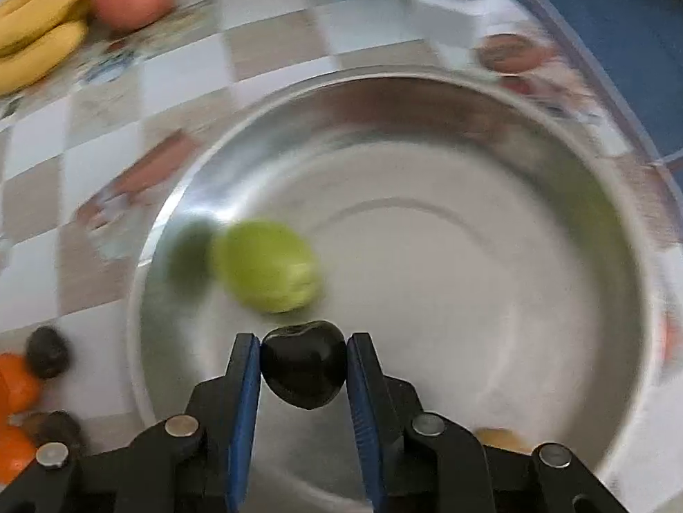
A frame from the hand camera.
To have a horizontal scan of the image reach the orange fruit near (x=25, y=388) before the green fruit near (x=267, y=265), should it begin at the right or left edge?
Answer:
left
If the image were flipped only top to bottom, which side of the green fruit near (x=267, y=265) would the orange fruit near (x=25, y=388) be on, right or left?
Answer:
left
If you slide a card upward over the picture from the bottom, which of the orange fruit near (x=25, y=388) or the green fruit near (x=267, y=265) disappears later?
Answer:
the green fruit
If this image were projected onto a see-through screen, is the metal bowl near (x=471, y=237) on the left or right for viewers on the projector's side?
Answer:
right
